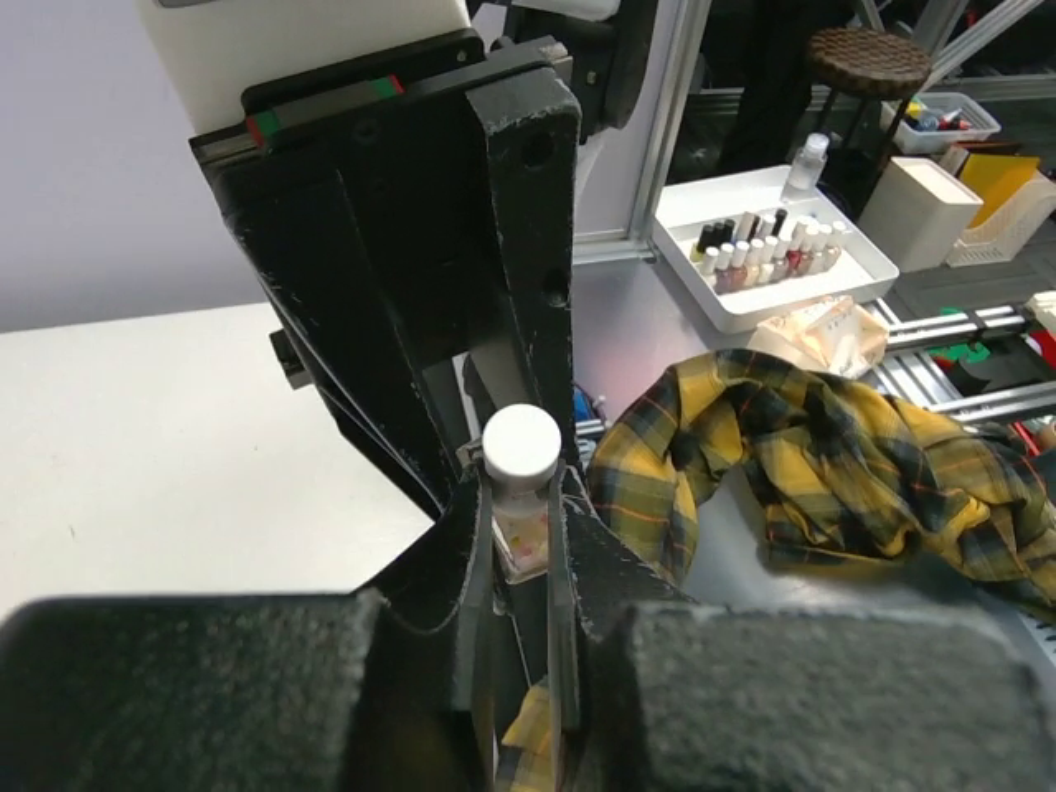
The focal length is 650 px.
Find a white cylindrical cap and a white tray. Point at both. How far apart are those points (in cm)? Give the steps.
White cylindrical cap: pixel (522, 436), depth: about 13.1 cm
White tray: pixel (863, 273), depth: about 85.1 cm
Gap across the image: about 47.8 cm
Depth gap = 85.1 - 13.1 = 72.0 cm
Distance = sqrt(gap across the image^2 + depth gap^2) = sqrt(47.8^2 + 72.0^2) = 86.4 cm
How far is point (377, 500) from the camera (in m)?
0.641
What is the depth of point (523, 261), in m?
0.143
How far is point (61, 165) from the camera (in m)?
0.662
